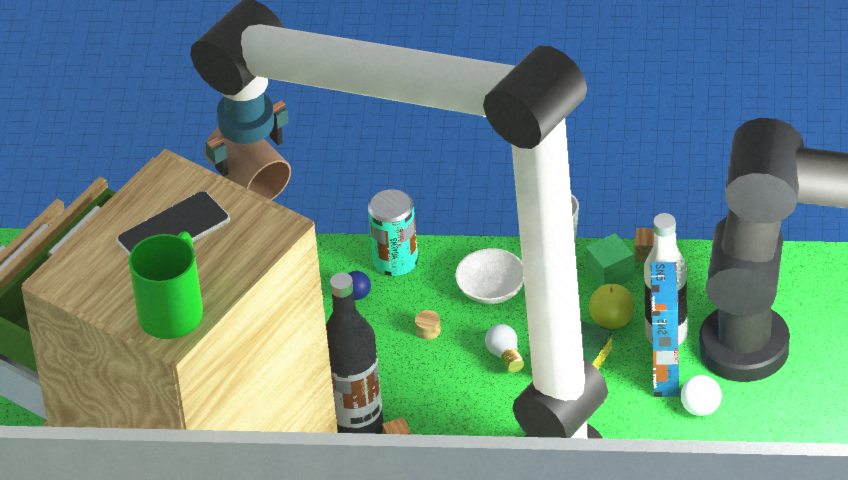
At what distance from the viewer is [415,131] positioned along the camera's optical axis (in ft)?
22.013

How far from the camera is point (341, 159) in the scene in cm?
667.3

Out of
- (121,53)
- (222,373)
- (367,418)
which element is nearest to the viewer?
(222,373)

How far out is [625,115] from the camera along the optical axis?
6.707m

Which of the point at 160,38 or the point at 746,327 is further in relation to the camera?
the point at 160,38

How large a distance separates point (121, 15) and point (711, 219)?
3.861 feet

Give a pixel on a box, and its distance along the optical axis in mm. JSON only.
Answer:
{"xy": [665, 329], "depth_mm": 5338}

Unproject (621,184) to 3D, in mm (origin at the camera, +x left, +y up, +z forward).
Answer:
(-337, 95, 6593)

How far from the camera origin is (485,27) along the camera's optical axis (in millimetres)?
6880

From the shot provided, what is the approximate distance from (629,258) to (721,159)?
1089 millimetres

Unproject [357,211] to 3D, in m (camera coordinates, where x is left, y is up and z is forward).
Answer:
(0.113, 0.049, 6.584)

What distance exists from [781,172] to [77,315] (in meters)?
0.964

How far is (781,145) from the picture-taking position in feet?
17.043

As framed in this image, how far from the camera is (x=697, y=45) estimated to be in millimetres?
6817

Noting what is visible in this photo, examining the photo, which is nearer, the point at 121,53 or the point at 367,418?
the point at 367,418

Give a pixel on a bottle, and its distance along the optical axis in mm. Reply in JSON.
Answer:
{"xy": [353, 363], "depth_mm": 5285}

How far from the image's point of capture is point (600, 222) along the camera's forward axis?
653.4 centimetres

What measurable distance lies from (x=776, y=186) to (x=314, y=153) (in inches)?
65.33

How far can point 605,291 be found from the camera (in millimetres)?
5505
